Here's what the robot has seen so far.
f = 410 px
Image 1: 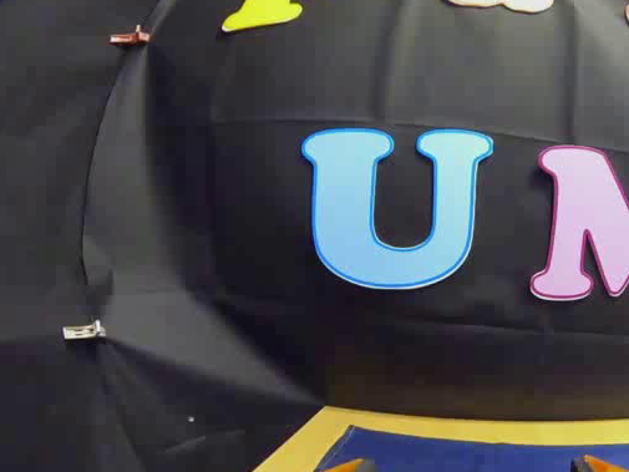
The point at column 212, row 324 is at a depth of 0.869 m.
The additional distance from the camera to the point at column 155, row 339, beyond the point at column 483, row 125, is 0.201 m.
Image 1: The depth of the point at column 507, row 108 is 0.626 m.
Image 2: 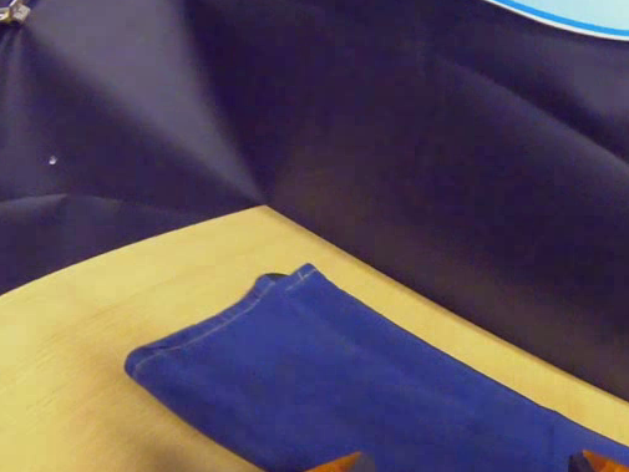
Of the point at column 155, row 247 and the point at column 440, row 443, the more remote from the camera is the point at column 155, row 247.
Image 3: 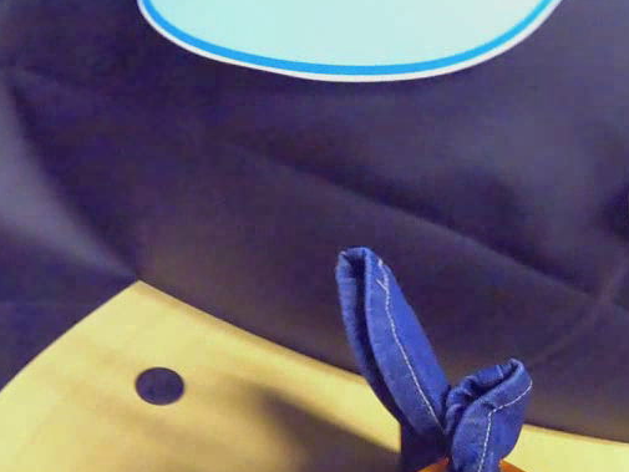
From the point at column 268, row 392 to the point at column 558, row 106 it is 0.387 m.
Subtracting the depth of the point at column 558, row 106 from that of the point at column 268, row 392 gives 0.204 m.
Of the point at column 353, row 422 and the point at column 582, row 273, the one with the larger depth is the point at column 353, row 422.
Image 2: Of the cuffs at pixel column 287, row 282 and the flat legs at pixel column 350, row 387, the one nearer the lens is the flat legs.
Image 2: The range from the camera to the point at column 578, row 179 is 0.265 m.
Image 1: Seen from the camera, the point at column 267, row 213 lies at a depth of 0.791 m.
